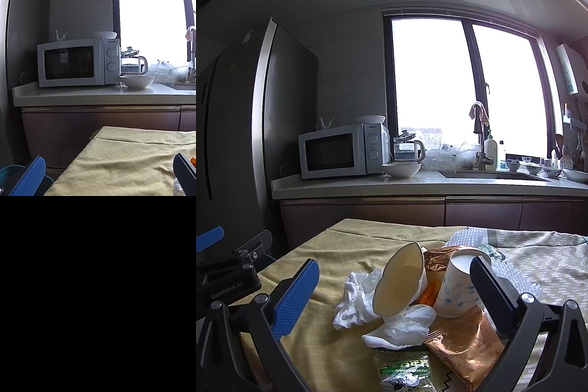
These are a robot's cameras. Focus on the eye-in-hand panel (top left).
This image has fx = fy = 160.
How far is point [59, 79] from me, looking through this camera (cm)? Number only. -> 85.0
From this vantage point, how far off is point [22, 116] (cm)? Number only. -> 68.8
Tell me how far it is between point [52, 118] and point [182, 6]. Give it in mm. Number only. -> 1430
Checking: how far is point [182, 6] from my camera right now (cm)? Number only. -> 113.9
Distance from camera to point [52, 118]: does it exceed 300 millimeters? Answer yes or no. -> yes
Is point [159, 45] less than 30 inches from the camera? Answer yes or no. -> no
